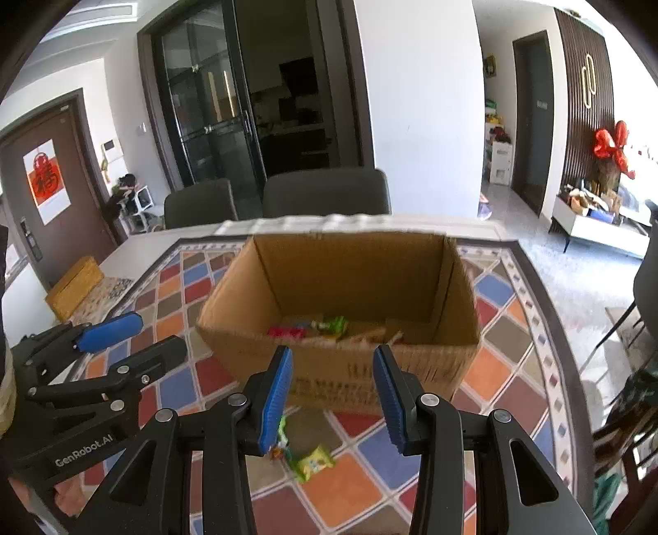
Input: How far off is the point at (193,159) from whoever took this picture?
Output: Approximately 153.5 cm.
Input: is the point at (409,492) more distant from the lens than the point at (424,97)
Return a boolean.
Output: False
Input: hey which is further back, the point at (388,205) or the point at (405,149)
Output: The point at (405,149) is deeper.
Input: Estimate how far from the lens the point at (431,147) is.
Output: It's roughly 108.3 cm from the lens.
